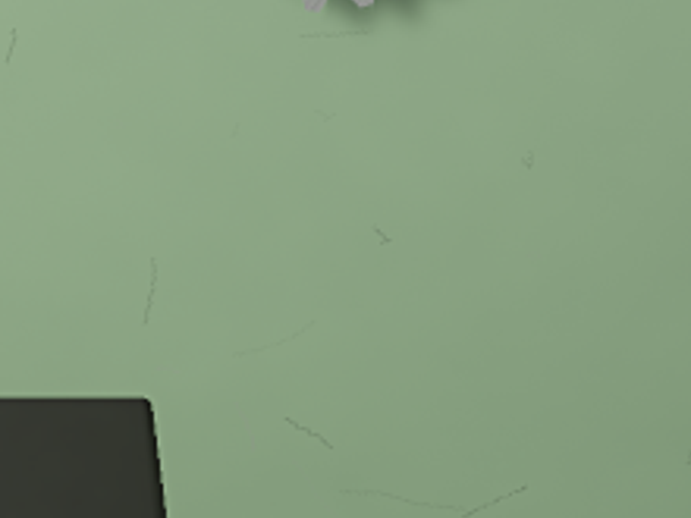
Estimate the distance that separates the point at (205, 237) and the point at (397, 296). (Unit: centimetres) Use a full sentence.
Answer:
A straight line from the point at (205, 237) to the point at (397, 296) would be 5.0 centimeters long.
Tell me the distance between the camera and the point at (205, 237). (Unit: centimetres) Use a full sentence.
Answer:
The picture puts the point at (205, 237) at a depth of 34.2 centimeters.
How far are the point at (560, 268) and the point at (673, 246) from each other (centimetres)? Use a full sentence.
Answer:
In the real scene, the point at (560, 268) and the point at (673, 246) are separated by 2.7 centimeters, point to point.
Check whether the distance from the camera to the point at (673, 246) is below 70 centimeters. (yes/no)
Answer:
Yes
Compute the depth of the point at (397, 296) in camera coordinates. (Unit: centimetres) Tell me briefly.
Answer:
The point at (397, 296) is at a depth of 35.4 centimeters.
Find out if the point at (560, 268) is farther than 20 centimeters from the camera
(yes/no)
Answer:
Yes
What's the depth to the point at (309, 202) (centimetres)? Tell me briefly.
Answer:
The point at (309, 202) is at a depth of 33.9 centimeters.
